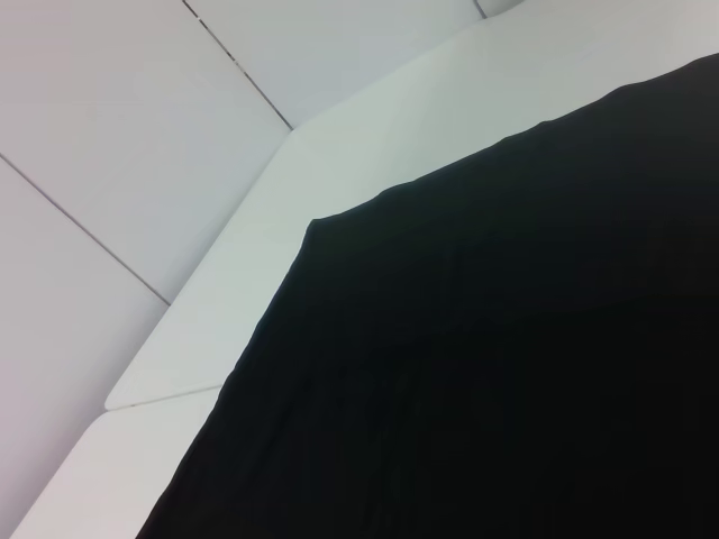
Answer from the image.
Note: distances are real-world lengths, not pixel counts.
So how far is the spot at x=29, y=462 from the spot at x=145, y=46?
Answer: ~570 mm
Please estimate how far the spot at x=71, y=78 lies from the spot at x=640, y=517.
Answer: ~860 mm
Farther one, the spot at x=407, y=389 or the spot at x=29, y=462?
Answer: The spot at x=29, y=462
how far the spot at x=126, y=376 from the spot at x=407, y=389
Answer: ~500 mm
Need the closer of the spot at x=71, y=78 and the spot at x=640, y=517 to the camera.
Answer: The spot at x=640, y=517
What is the depth value of the spot at x=126, y=376?
Answer: ~841 mm
Please tell me the depth of the spot at x=145, y=46 as seen from the camera.
Answer: ~966 mm
Give me the depth of the spot at x=593, y=473.
Answer: ~325 mm
